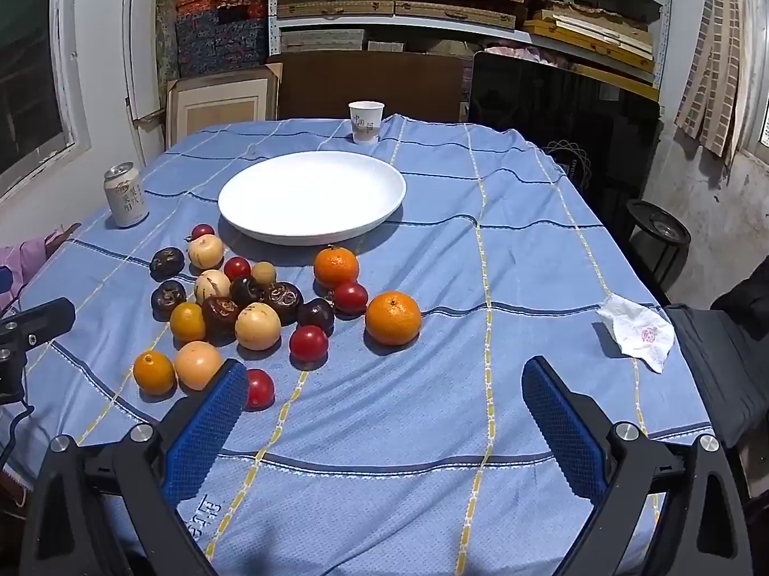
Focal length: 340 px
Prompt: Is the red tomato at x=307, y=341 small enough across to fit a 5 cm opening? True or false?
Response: true

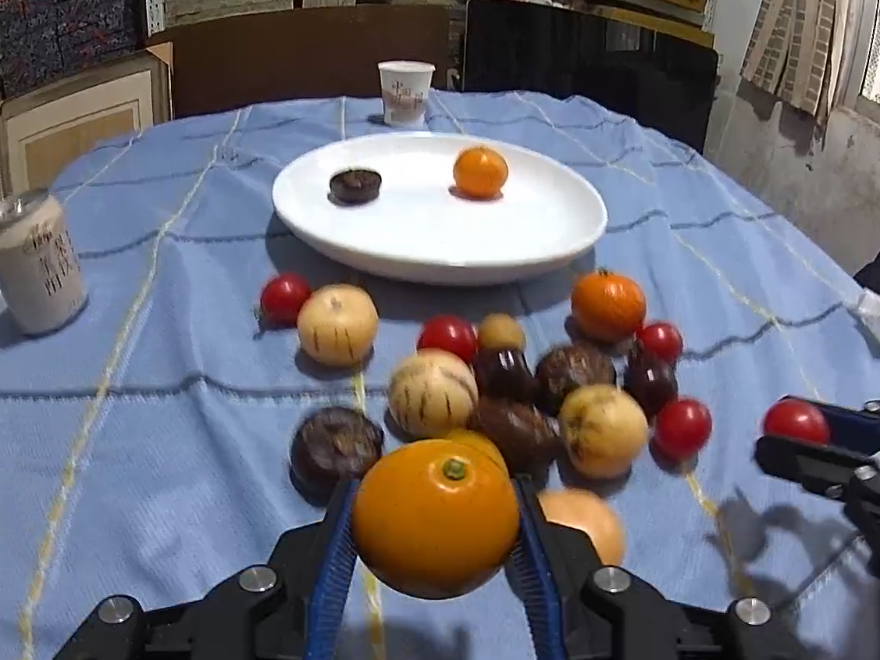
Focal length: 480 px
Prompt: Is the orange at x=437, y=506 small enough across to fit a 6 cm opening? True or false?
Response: true

